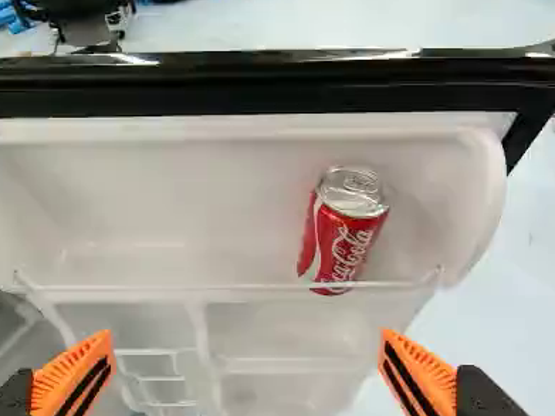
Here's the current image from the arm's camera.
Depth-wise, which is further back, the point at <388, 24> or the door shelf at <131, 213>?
the point at <388, 24>
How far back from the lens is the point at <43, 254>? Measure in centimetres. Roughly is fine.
28 centimetres
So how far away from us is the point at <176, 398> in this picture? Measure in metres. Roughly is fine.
0.49 metres
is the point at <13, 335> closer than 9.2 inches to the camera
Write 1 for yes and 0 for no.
0
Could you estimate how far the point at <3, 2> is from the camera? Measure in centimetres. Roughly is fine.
244 centimetres
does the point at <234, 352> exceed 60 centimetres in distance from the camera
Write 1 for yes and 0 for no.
0
